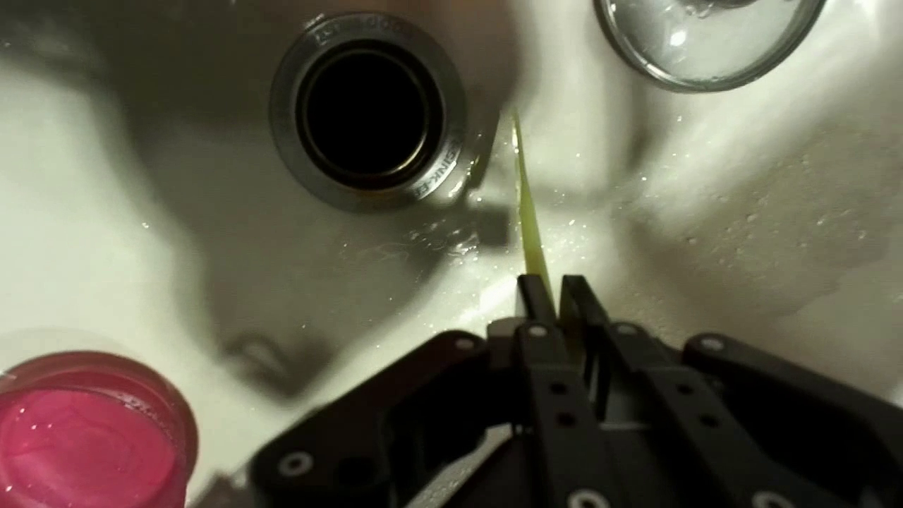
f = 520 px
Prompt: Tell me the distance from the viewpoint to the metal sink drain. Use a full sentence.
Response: Seen from the camera, the metal sink drain lies at a depth of 309 millimeters.

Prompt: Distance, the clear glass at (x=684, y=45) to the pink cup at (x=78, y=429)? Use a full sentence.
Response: The Euclidean distance from the clear glass at (x=684, y=45) to the pink cup at (x=78, y=429) measures 424 millimeters.

